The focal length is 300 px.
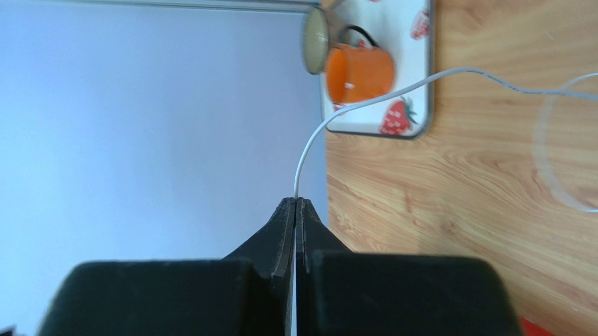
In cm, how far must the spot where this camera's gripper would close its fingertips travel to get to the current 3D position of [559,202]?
28.1

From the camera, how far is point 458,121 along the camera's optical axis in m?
0.38

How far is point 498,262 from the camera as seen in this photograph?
0.35 metres

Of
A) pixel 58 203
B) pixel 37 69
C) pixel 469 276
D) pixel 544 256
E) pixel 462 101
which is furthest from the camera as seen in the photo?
pixel 58 203

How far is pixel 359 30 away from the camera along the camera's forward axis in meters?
0.48

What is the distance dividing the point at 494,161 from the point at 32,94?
83.1cm

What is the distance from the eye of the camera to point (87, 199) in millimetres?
686

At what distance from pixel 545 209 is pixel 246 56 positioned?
64.6cm

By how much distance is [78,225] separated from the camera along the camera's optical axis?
0.69 m

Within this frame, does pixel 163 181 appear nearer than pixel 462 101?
No

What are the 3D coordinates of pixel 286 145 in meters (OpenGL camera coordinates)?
(-0.023, 0.056, -0.797)

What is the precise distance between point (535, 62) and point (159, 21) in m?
0.68

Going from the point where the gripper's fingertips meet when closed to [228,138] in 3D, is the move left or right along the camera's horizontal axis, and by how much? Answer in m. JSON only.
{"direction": "left", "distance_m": 0.165}

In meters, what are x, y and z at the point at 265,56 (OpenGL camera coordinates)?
(-0.072, 0.271, -0.740)

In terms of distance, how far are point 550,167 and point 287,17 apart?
641 mm

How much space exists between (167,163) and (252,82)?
0.939 ft

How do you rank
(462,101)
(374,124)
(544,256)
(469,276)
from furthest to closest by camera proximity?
(374,124), (462,101), (544,256), (469,276)

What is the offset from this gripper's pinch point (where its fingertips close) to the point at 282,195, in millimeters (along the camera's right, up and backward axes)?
(-34, -62, -673)

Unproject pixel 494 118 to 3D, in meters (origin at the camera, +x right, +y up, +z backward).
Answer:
(0.222, 0.053, -0.331)

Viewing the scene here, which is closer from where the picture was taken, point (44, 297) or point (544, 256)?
point (544, 256)

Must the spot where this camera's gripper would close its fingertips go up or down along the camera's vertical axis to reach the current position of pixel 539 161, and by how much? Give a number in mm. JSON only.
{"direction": "up", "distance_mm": 22}

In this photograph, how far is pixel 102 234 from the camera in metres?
0.71

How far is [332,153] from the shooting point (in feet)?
2.44

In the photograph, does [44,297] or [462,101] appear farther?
[44,297]

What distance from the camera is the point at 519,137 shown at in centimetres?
30.9

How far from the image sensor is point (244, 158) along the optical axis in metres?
0.77

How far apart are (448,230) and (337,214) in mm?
362
